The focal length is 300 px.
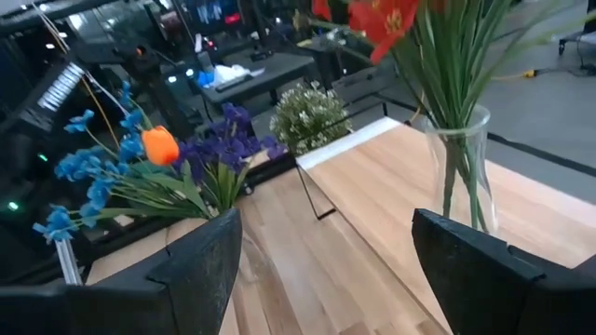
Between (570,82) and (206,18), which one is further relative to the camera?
(570,82)

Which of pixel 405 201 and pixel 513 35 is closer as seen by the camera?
pixel 405 201

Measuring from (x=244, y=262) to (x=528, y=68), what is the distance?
3.280m

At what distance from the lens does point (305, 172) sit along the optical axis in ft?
1.663

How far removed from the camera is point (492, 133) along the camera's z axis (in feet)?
7.100

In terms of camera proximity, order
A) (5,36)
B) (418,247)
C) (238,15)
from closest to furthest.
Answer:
(418,247)
(238,15)
(5,36)

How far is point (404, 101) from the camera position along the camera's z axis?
290.4 centimetres

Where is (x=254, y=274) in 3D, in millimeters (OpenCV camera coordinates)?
(-88, 193, 542)

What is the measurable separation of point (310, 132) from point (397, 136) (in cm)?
18.4

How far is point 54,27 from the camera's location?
2757 millimetres

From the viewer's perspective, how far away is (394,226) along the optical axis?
343mm

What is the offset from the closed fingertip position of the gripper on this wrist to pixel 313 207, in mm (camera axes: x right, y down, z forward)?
(10, 67, 548)

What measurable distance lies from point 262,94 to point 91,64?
0.722 metres

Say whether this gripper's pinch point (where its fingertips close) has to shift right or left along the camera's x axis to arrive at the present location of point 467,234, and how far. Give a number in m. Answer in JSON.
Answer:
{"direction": "right", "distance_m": 0.034}

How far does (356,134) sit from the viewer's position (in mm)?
559

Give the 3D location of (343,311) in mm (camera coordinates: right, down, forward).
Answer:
(56, 207, 434)

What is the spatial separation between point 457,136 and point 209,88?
4.057 feet

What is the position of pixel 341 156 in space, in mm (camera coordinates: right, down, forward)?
(63, -18, 511)

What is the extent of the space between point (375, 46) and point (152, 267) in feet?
0.514

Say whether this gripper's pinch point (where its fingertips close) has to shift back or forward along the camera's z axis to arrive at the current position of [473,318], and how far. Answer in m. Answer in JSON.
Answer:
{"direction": "back", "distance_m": 0.035}

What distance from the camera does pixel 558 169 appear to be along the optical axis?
5.602 ft

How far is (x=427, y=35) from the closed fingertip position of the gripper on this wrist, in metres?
0.133

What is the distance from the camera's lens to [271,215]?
0.677 metres

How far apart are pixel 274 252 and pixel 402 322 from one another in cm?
26.2

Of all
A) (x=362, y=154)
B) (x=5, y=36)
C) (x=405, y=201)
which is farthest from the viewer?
(x=5, y=36)

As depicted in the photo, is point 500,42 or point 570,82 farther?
point 500,42

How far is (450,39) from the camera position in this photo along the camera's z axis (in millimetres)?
175
